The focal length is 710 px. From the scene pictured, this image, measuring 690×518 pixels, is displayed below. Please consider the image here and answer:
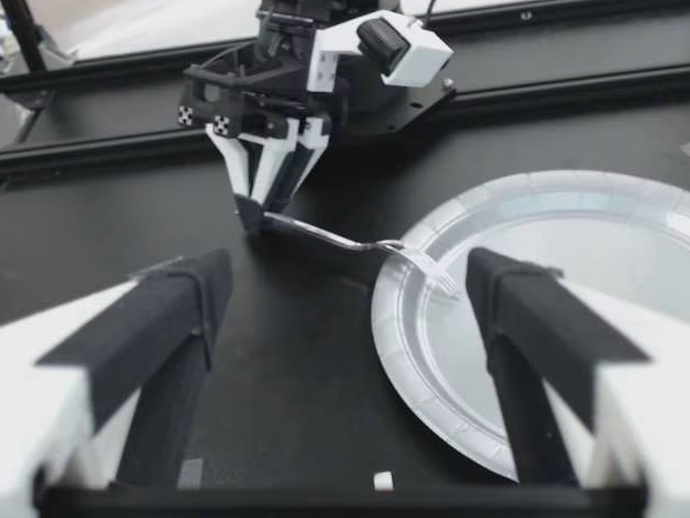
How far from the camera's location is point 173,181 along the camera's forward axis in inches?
23.18

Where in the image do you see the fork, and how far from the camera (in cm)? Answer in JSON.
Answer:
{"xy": [343, 241], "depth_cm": 49.7}

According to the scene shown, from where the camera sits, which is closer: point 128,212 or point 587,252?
point 587,252

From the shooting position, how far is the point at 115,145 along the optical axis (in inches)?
24.24

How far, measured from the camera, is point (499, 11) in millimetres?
739

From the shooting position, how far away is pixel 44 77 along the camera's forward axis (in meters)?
0.74

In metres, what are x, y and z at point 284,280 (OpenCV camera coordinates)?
(-0.041, 0.014, 0.480)

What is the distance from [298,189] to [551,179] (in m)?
0.19

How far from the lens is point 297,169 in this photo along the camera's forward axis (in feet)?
1.60

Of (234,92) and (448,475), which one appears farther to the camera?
(234,92)

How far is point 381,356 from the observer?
0.41 m

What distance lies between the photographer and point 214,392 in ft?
1.35

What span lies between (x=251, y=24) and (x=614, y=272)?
0.53 meters

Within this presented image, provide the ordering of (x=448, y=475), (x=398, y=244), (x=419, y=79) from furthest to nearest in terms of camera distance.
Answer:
1. (x=398, y=244)
2. (x=419, y=79)
3. (x=448, y=475)

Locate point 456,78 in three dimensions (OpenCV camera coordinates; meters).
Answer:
(0.105, -0.170, 0.667)

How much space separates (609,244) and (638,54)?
28.6 centimetres

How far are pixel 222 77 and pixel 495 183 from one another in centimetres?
21.1

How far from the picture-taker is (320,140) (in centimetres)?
47.9
